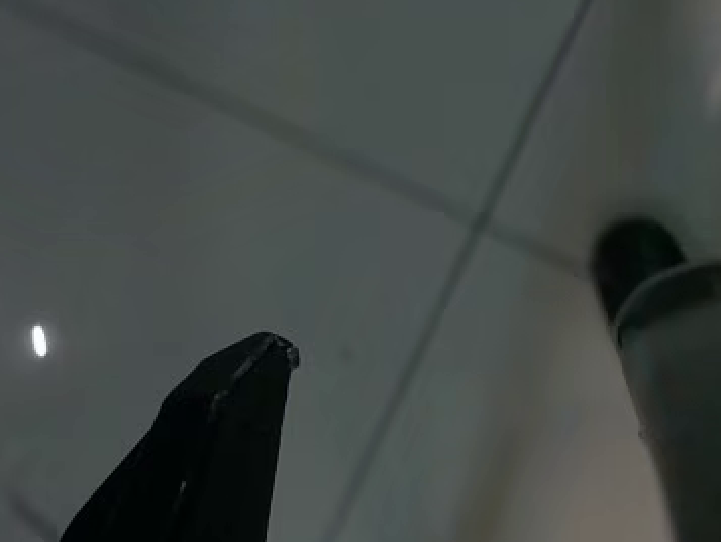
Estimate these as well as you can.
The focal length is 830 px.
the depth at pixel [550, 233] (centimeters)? 59.4 centimeters.
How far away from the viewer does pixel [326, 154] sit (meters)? 0.615 meters.
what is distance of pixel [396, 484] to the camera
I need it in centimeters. 67.6 centimeters.
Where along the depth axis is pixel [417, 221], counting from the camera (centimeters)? 61.1 centimeters.
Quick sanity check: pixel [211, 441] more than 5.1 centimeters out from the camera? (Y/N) Y.
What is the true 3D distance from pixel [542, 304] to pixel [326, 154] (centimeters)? 19.6 centimeters.
